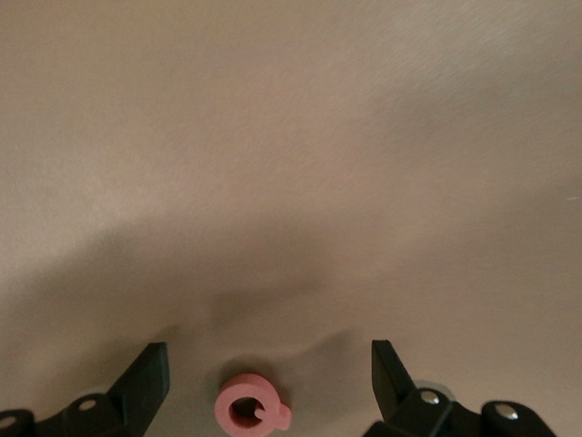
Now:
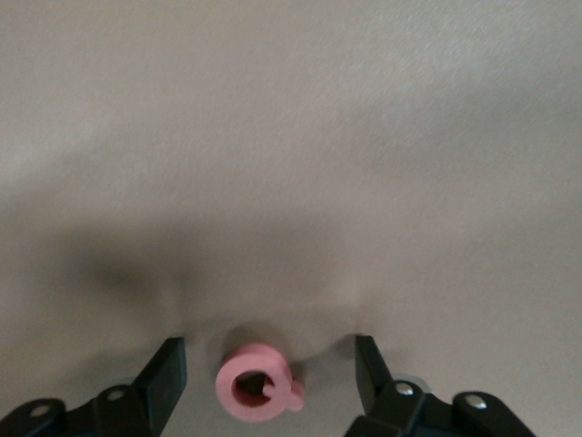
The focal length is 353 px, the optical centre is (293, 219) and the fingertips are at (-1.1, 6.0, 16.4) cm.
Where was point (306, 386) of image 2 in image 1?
[292, 407]
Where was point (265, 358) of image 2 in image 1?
[256, 386]
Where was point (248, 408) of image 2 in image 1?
[243, 429]
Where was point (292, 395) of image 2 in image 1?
[280, 416]
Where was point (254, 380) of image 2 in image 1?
[247, 405]
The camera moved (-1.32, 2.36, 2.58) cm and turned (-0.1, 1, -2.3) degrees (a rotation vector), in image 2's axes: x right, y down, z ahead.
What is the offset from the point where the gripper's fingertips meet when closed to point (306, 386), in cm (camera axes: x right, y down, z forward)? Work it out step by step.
Match in image 1: (292, 407)
Lens distortion: small
With the camera's turn undone = (292, 407) rotated by (0.1, -1, 2.3) degrees = (278, 406)
Shift in x = 278 − 306 = -28 px
Pixels from centre = 278 − 293 = -15 px
Depth = (focal length × move right − pixels from centre × move ahead) ÷ shift = (353 × (-1.32) − (-15) × 2.58) ÷ (-28) = (-465.96 − (-38.7)) ÷ (-28) = -427.26 ÷ (-28) = 15.3 cm
Right of the camera = (x − centre x) × depth ÷ focal length = (306 − 293) × 15.3 ÷ 353 = 0.6 cm
Down from the camera = (y − centre y) × depth ÷ focal length = (386 − 219) × 15.3 ÷ 353 = 7.2 cm
From the fingertips = (right, down, depth) − fingertips = (0.6, 7.2, 15.3) − (-1.1, 6.0, 16.4) = (1.7, 1.2, -1.1) cm
Between the fingers? maybe
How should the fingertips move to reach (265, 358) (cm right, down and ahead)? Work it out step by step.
Match in image 1: (256, 386)
Lens distortion: small
With the camera's turn undone = (256, 386) rotated by (0.1, -1, 2.3) degrees = (243, 384)
Shift in y = 384 − 358 = 26 px
Pixels from centre = 384 − 219 = 165 px
Depth = (focal length × move down − pixels from centre × move ahead) ÷ shift = (353 × 2.36 − 165 × 2.58) ÷ 26 = (833.08 − 425.7) ÷ 26 = 407.38 ÷ 26 = 15.7 cm
Right of the camera = (x − centre x) × depth ÷ focal length = (265 − 293) × 15.7 ÷ 353 = -1.2 cm
Down from the camera = (y − centre y) × depth ÷ focal length = (358 − 219) × 15.7 ÷ 353 = 6.2 cm
From the fingertips = (right, down, depth) − fingertips = (-1.2, 6.2, 15.7) − (-1.1, 6.0, 16.4) = (-0.1, 0.2, -0.7) cm
Between the fingers? yes
